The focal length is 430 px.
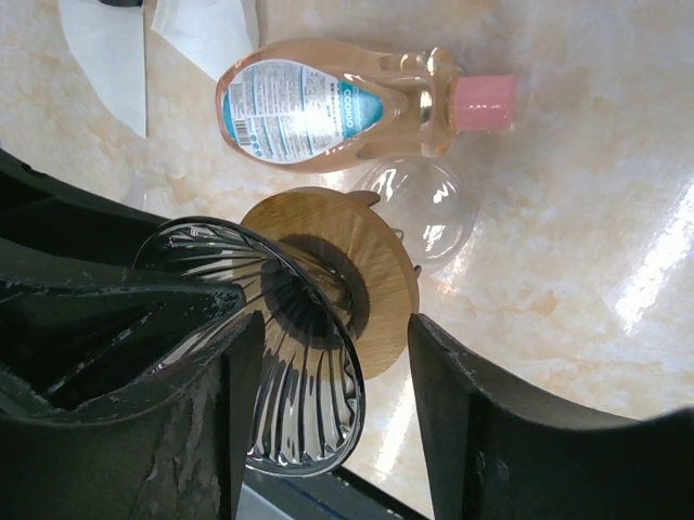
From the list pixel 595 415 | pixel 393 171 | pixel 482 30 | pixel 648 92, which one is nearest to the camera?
pixel 595 415

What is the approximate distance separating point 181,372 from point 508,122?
217 millimetres

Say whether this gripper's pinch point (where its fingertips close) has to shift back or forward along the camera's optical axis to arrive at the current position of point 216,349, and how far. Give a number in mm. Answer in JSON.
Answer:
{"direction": "back", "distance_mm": 44}

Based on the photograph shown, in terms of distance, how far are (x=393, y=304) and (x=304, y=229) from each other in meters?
0.052

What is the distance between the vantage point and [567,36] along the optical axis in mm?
237

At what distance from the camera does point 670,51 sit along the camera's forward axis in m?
0.220

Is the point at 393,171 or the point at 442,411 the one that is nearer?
the point at 442,411

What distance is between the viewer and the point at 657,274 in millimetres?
260

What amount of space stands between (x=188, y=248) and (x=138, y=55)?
313mm

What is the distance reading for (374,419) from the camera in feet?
1.382

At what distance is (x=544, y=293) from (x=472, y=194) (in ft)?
0.282

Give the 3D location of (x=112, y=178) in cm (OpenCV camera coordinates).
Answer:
(-26.4, -9.6, 47.4)

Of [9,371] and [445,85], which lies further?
[445,85]

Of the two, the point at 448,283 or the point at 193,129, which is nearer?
the point at 448,283

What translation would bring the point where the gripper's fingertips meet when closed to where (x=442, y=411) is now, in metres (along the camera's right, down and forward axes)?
(0.027, 0.015, -0.048)

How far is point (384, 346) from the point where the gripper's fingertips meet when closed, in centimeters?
5.1

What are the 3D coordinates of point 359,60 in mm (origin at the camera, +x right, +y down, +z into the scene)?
(8, -123, 255)

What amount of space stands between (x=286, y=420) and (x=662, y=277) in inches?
9.46

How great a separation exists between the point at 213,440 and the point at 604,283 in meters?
0.272

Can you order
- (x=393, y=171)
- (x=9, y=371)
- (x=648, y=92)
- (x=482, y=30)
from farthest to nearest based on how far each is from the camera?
(x=393, y=171), (x=482, y=30), (x=648, y=92), (x=9, y=371)

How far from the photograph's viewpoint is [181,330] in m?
0.171

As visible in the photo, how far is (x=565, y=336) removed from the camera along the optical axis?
30.1cm

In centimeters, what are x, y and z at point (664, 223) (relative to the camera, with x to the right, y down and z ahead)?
(18.8, -2.4, 24.8)

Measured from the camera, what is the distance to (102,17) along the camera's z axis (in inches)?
15.51

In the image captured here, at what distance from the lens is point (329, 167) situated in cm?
29.7

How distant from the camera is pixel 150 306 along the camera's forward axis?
6.10 inches

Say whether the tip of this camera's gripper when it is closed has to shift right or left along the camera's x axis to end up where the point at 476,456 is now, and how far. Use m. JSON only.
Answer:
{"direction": "right", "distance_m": 0.027}
